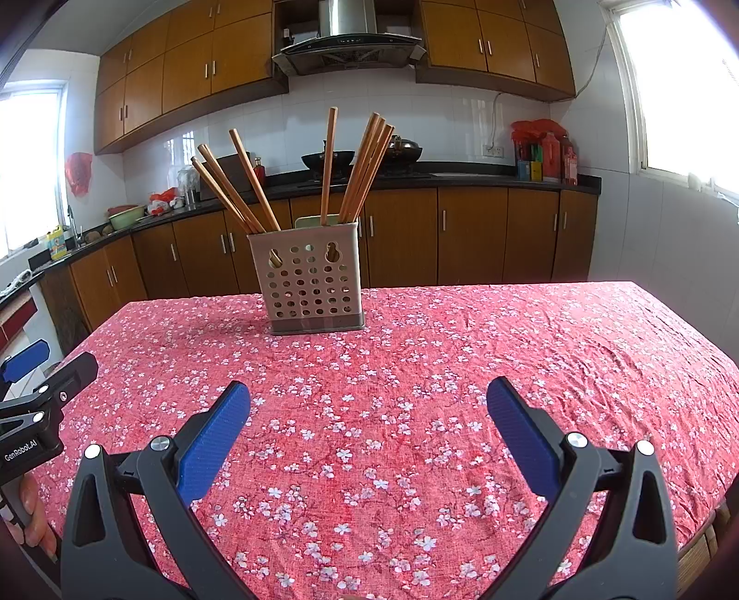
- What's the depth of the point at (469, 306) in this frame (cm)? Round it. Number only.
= 42
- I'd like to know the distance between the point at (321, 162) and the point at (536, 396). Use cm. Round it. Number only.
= 152
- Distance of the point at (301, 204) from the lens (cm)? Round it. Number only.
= 135
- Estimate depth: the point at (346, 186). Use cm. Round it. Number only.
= 132
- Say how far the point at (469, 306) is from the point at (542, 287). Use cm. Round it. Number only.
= 19
